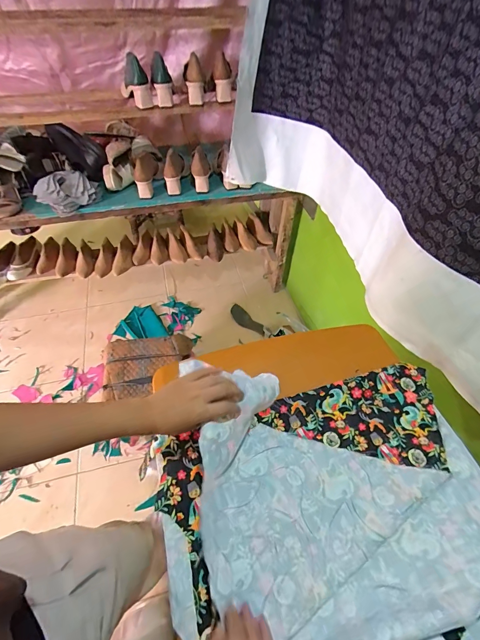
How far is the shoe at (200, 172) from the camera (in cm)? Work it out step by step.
Edge pixels: (200, 145), (200, 193)
Actual span across the view ≈ 16.6 cm
Span in pixels = 193 − 145 = 48 px
Focal length ≈ 320 px
Distance from the camera = focal length × actual span / span in pixels = 320 × 16.6 / 48 = 110.7 cm
